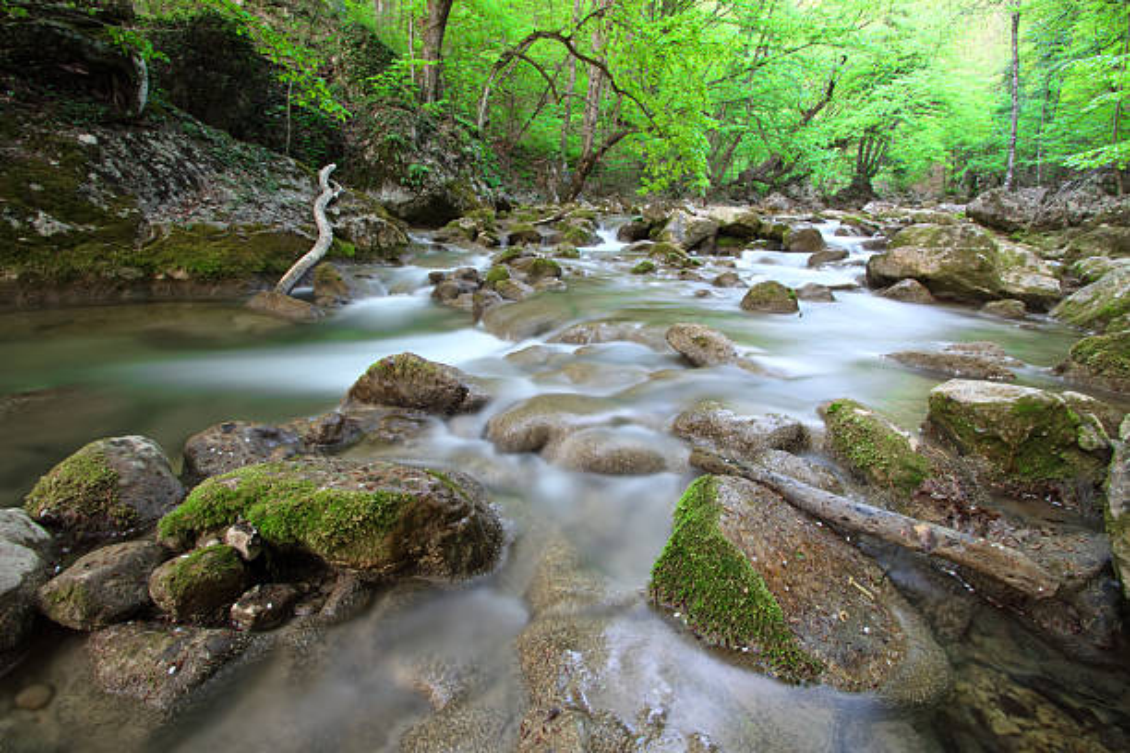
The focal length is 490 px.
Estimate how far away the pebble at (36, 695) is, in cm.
158.3
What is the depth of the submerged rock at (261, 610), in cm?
188.9
